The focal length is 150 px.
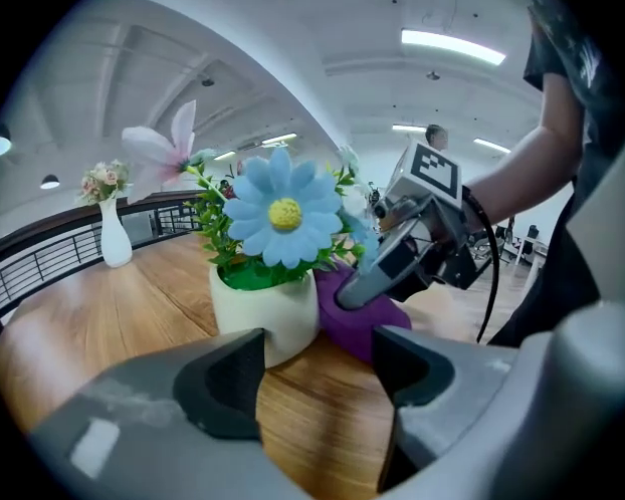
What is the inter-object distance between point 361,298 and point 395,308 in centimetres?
4.8

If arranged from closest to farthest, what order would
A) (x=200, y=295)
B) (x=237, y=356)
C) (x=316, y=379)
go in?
(x=237, y=356) < (x=316, y=379) < (x=200, y=295)

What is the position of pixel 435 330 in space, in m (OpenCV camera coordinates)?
(0.159, 0.105, 0.149)

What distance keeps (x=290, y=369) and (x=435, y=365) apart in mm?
122

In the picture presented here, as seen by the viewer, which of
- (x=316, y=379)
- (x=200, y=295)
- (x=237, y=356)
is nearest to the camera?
(x=237, y=356)

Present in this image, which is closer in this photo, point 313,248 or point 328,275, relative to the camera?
point 313,248

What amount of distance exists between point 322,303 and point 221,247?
0.328 ft

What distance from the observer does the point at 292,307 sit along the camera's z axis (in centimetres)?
9.7

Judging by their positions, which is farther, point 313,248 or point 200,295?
point 200,295

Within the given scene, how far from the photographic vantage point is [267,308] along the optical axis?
0.090 meters

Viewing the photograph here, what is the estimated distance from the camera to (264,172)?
0.065 metres

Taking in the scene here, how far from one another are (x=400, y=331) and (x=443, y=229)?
10.5 centimetres

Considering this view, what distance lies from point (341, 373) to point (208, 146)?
6651 millimetres

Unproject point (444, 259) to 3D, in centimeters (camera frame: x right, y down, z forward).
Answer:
(13.2, 0.9, 12.3)

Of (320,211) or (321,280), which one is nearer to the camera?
(320,211)

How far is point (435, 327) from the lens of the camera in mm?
154

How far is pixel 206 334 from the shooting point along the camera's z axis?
14.2 centimetres

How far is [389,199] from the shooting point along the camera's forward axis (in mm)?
163

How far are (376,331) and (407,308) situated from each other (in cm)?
16.2

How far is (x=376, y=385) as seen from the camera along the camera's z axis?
99mm

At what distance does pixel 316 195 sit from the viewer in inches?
2.75

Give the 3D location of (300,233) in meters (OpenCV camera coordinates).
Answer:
(-0.005, -0.008, 0.070)

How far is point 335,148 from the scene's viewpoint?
296.1 centimetres
